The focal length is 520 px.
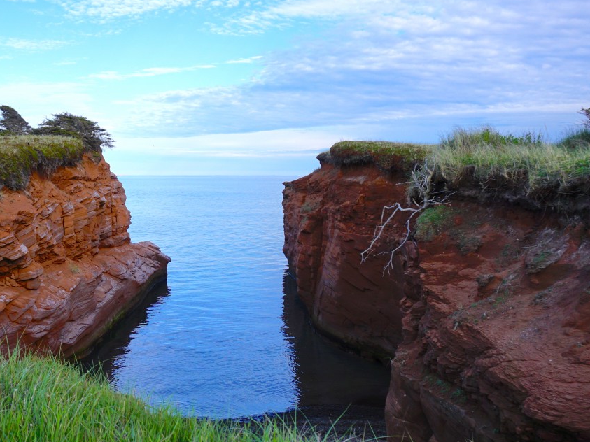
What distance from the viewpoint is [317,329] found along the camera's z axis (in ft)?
64.6

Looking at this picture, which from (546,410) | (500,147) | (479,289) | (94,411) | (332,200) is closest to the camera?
(94,411)

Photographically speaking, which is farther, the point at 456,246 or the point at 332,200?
the point at 332,200

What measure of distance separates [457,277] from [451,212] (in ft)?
4.67

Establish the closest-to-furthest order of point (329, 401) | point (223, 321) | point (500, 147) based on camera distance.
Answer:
point (500, 147) < point (329, 401) < point (223, 321)

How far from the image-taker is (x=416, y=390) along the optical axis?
8.62 metres

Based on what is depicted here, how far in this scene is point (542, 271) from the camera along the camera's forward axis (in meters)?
7.72

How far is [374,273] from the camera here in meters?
15.3

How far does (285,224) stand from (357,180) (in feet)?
43.2

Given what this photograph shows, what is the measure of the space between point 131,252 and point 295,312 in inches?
327

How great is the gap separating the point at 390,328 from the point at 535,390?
30.7 feet

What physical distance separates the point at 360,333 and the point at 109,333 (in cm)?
943

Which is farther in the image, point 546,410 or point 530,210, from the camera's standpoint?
point 530,210

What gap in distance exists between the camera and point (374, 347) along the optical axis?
16.2 metres

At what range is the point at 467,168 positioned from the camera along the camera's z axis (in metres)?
10.0

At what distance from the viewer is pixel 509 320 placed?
727cm

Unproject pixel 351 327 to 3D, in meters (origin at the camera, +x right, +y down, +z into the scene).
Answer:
(1.75, 3.45, 17.08)

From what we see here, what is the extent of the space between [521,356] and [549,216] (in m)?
2.74

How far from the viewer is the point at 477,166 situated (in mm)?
9692

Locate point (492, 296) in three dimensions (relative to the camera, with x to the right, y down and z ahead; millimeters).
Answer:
(2835, 1109, 8076)

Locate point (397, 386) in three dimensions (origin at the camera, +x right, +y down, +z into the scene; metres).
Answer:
(1.73, 2.89, 9.34)

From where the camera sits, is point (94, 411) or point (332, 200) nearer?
point (94, 411)

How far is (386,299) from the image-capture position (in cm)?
1524
